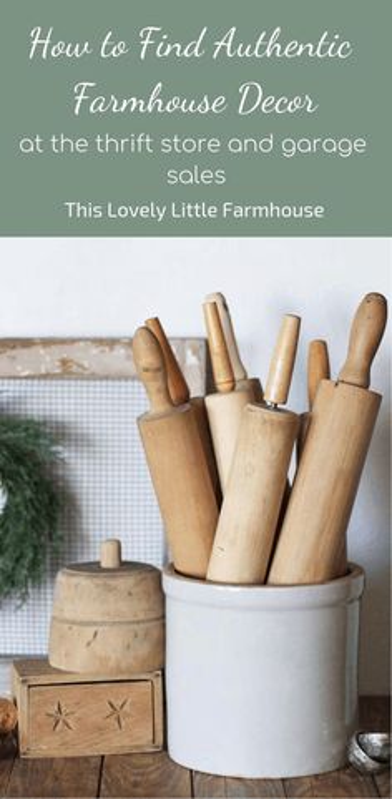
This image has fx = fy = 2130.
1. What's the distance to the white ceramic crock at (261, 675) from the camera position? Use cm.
I'd say 204.7 cm.
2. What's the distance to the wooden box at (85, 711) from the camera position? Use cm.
I'd say 211.5 cm.
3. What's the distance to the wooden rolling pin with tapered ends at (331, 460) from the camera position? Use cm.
I'd say 205.3 cm.
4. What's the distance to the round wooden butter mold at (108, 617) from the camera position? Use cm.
I'd say 211.6 cm.
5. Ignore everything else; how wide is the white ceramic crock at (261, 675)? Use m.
Approximately 0.215 m.
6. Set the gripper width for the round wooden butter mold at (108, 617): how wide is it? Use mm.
It's about 112 mm across.
